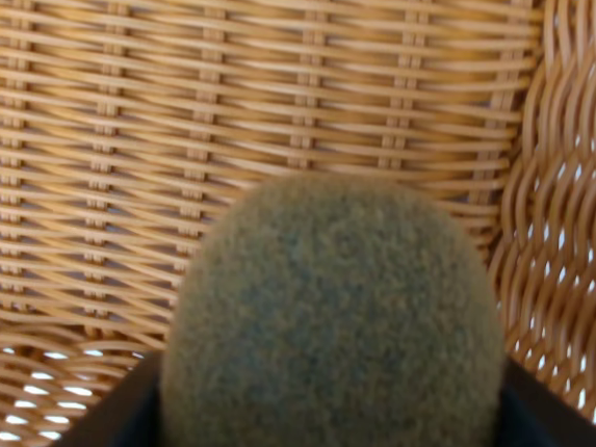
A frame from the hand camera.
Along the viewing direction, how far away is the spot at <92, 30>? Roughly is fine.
Around 6 in.
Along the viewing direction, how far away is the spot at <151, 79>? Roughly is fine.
Around 6 in.
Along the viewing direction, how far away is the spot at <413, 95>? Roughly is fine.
Around 6 in.
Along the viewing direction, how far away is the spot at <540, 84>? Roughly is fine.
Around 6 in.
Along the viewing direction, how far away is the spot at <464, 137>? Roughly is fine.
Around 6 in.
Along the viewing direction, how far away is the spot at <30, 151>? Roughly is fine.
Around 6 in.
